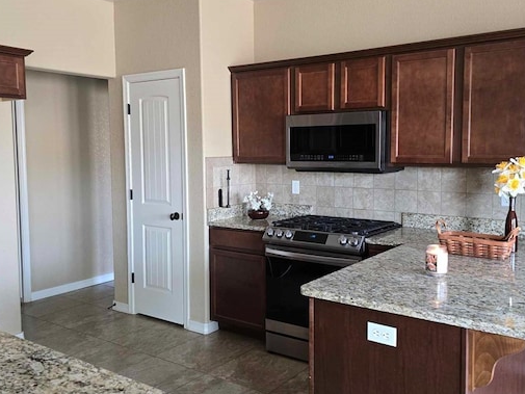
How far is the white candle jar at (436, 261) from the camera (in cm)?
233.0
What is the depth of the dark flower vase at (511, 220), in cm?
287.5
